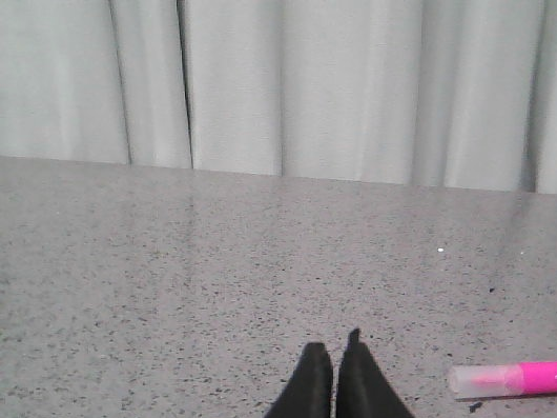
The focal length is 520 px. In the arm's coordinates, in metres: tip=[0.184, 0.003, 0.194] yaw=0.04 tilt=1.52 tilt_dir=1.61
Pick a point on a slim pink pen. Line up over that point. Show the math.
Slim pink pen: pixel (533, 378)
Spot straight below the gripper: below the image
Gap right in the image ≈ 0.105 m
Gap up in the image ≈ 0.120 m
Image right, in the arm's axes = (cos(yaw), sin(yaw)) = (cos(0.04), sin(0.04)) = (0.999, 0.040)
Image up, in the arm's axes = (-sin(yaw), cos(yaw)) = (-0.040, 0.999)
Move = gap right × image right + gap up × image up = 0.105 × (0.999, 0.040) + 0.120 × (-0.040, 0.999) = (0.100, 0.124) m
Target = tip + move = (0.184, 0.003) + (0.100, 0.124) = (0.284, 0.127) m
Length of the move = √(0.100² + 0.124²) = 0.159 m
Lined up before the move (within 0.02 m)? 0.159 ≥ 0.02, so no
